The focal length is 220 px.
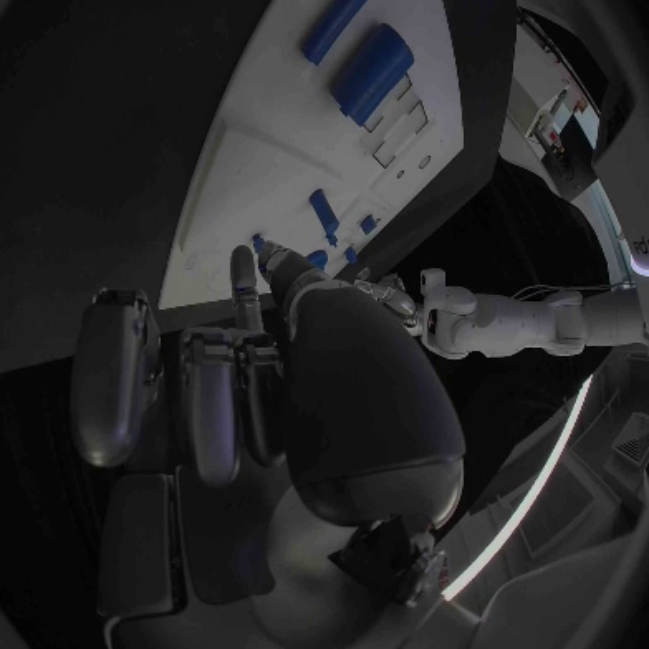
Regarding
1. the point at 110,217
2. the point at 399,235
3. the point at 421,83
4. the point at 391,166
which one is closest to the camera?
the point at 110,217

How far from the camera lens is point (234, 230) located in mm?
188

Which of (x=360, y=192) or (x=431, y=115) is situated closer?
(x=431, y=115)

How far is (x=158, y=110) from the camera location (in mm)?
85

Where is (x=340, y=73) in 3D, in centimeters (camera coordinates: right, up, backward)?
(1.8, 15.0, -12.6)

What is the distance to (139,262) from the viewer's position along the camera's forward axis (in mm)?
164

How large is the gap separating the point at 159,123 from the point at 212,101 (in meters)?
0.037

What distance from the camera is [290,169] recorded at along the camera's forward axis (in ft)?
0.550

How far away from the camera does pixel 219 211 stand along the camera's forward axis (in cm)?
15.8

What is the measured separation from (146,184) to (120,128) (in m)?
0.044

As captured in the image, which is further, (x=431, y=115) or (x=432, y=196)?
(x=432, y=196)

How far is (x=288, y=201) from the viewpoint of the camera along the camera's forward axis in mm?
200

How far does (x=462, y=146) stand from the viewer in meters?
0.313

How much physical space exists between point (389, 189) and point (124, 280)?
357 millimetres

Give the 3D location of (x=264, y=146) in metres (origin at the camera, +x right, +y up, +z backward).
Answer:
(-0.041, 0.103, -0.135)

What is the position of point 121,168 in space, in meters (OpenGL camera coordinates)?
(-0.136, 0.086, -0.094)

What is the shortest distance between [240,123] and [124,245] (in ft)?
0.444

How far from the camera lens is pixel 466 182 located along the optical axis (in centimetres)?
48.8

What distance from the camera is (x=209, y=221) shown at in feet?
0.521

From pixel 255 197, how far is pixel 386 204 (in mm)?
243

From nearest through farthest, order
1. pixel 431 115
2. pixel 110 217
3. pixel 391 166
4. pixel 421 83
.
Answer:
1. pixel 110 217
2. pixel 421 83
3. pixel 431 115
4. pixel 391 166

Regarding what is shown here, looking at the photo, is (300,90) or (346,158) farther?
(346,158)
